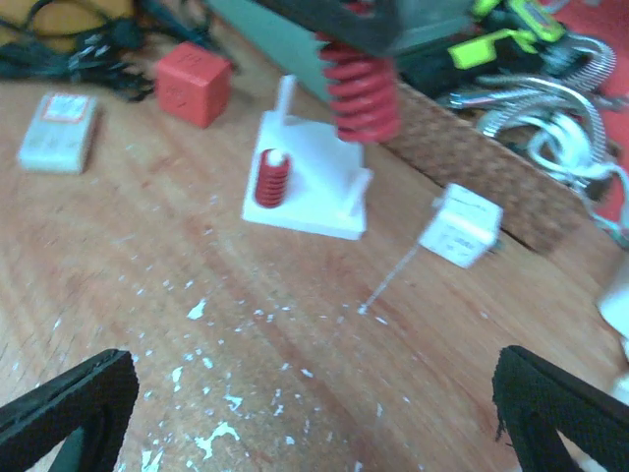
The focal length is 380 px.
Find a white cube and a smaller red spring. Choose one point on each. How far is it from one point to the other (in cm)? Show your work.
White cube: pixel (464, 228), depth ≈ 36.1 cm
Smaller red spring: pixel (271, 184), depth ≈ 34.0 cm
Difference across the image ≈ 18.5 cm
Depth difference = 36.1 - 34.0 = 2.1 cm
Total distance = sqrt(difference across the image^2 + depth difference^2) = sqrt(18.5^2 + 2.1^2) = 18.6 cm
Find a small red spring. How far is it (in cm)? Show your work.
Pixel: (364, 84)
Edge pixels: (328, 91), (395, 80)
Size in pixels = sqrt((395 - 328)^2 + (91 - 80)^2) = 68 px
Real size ≈ 2.8 cm
Depth = focal length * real size / size in pixels = 380 * 2.8 / 68 = 15.6 cm
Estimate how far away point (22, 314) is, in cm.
27.3
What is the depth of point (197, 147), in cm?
41.5
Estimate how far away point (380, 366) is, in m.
0.315
